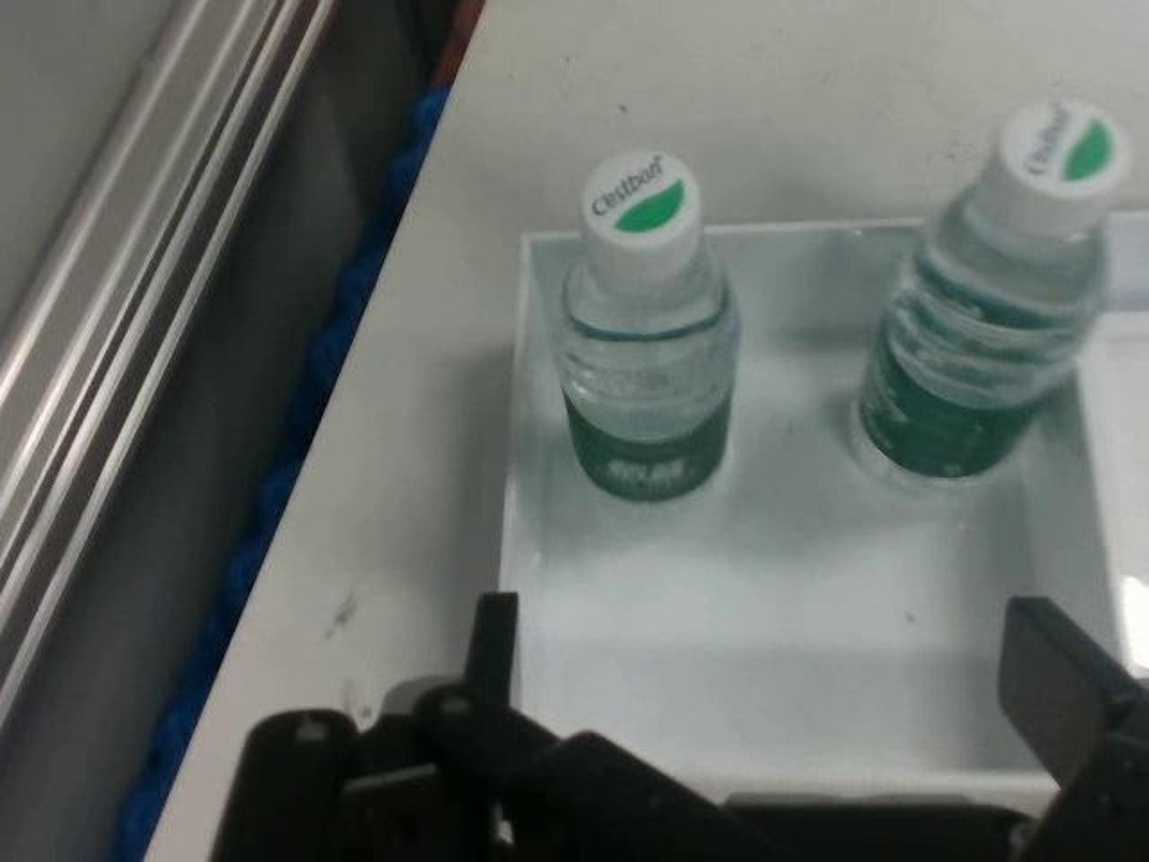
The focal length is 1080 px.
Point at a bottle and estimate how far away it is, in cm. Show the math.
Pixel: (649, 313)
Edge pixels: (557, 325), (738, 325)
Apparent size = 738 − 557 = 181 px
Actual size ≈ 5.6 cm
Depth = focal length × actual size / apparent size = 1080 × 5.6 / 181 = 33.4 cm
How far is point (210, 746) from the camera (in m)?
0.43
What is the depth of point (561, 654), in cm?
42.8
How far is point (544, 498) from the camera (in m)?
0.45
